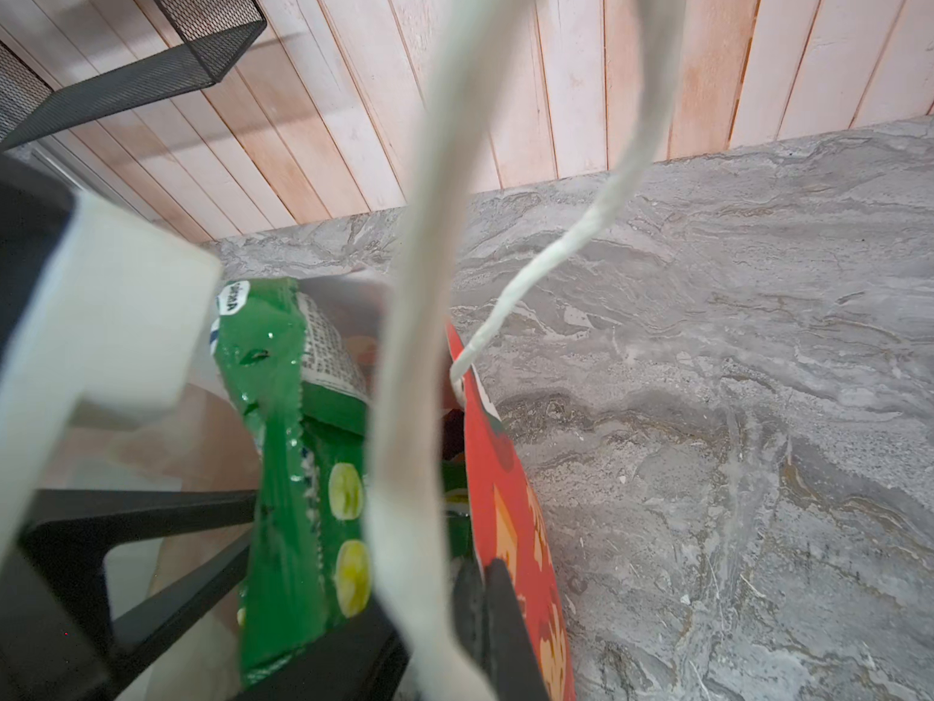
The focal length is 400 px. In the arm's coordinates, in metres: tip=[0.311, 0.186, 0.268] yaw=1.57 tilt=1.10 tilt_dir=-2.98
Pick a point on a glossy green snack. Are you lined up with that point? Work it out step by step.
Glossy green snack: at (287, 497)
Spot straight below the gripper: (582, 629)
Offset right in the picture ≈ -0.046 m
Offset up in the picture ≈ 0.019 m
Picture right, in the arm's axes = (cos(yaw), sin(yaw)) = (cos(1.57), sin(1.57)) = (0.001, 1.000)
Picture up, in the arm's axes = (-sin(yaw), cos(yaw)) = (-1.000, 0.001)
Move = offset right · picture right + offset up · picture up = -0.046 · (0.001, 1.000) + 0.019 · (-1.000, 0.001) = (-0.019, -0.046) m
Goal = tip + move = (0.311, 0.186) + (-0.019, -0.046) = (0.292, 0.140) m
Length of the move = √((-0.019)² + (-0.046)²) = 0.050 m
Lined up (within 0.02 m)? 0.050 ≥ 0.02, so no
